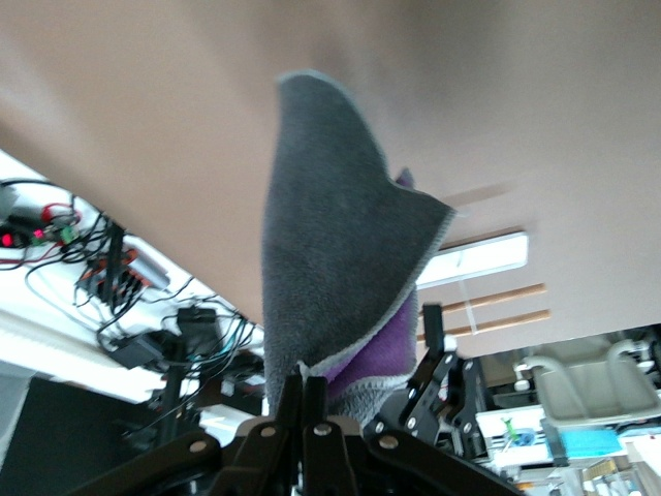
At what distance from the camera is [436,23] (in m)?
0.365

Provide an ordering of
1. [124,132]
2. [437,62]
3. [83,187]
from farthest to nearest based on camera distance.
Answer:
[83,187] > [124,132] > [437,62]

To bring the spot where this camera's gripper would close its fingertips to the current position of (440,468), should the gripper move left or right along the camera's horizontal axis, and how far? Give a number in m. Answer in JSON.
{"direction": "right", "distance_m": 0.037}

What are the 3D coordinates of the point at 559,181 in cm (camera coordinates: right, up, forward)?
(31.0, 9.4, 54.4)

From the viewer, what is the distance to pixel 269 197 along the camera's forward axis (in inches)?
8.69

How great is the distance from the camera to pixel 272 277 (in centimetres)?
19.1

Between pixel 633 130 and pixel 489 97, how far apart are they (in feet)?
0.650

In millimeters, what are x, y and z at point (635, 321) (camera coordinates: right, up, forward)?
(709, -169, 928)

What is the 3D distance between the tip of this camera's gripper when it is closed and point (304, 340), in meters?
0.022

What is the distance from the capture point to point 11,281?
0.684 meters

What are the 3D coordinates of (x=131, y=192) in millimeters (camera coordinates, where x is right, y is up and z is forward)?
(-261, 74, 515)

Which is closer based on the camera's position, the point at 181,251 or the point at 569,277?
the point at 181,251

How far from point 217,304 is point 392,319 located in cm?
67.6

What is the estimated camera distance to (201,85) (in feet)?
1.322

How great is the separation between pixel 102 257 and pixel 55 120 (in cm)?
25.9

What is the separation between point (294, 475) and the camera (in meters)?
0.122

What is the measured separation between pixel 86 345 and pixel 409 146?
829 millimetres

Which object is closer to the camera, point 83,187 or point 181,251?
point 83,187

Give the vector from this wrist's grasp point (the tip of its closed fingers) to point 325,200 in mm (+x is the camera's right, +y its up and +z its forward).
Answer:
(7, 86, 48)

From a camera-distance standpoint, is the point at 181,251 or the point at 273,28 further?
the point at 181,251

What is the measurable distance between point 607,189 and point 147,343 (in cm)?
90.7

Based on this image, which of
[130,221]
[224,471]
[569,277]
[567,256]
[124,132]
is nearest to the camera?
[224,471]

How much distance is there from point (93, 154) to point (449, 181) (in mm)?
443

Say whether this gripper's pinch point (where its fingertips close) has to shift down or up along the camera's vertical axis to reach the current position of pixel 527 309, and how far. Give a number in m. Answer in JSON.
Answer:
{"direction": "down", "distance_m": 0.068}

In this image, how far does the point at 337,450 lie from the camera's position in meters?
0.103

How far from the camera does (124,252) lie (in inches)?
24.76

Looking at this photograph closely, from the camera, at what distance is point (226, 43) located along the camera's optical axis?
0.371m
